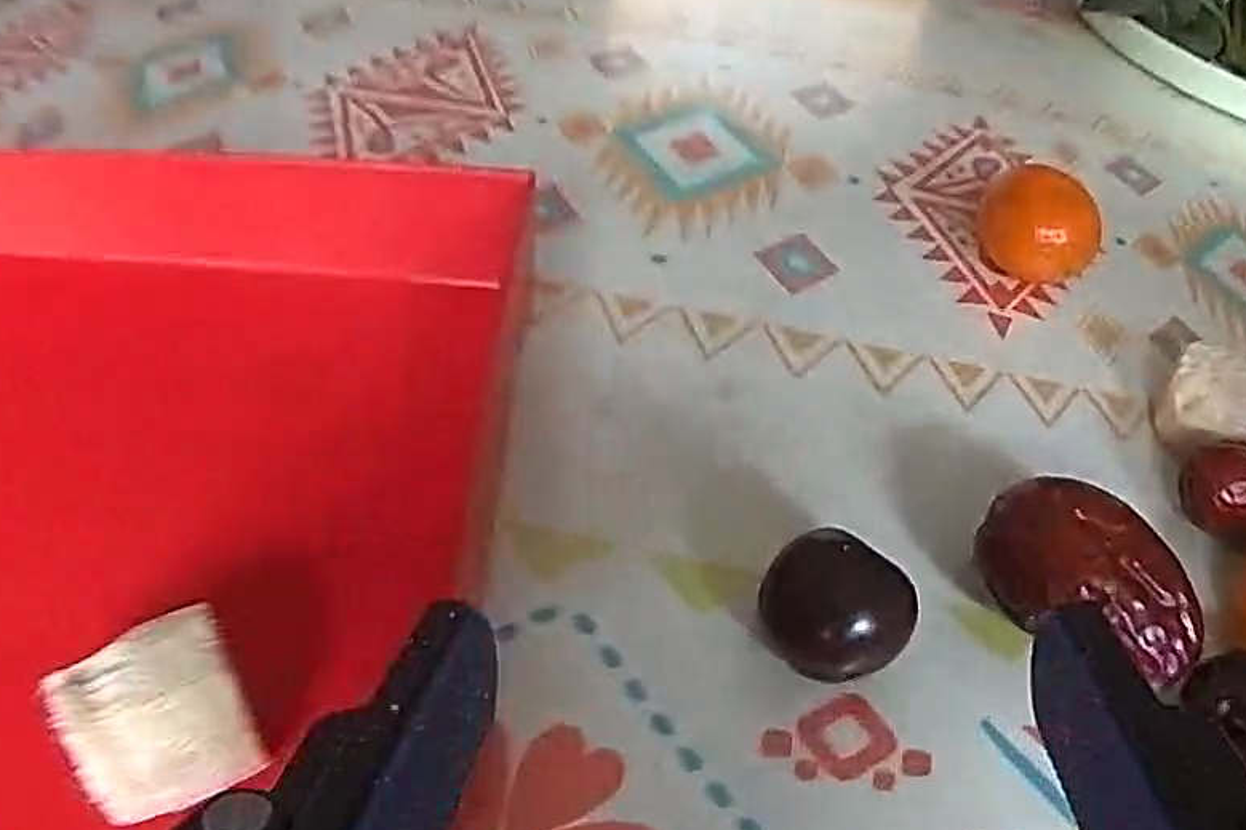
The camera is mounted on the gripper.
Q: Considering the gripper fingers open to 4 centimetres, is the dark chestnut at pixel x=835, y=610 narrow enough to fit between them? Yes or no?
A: Yes.
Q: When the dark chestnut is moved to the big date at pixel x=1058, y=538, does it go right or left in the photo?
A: Right.
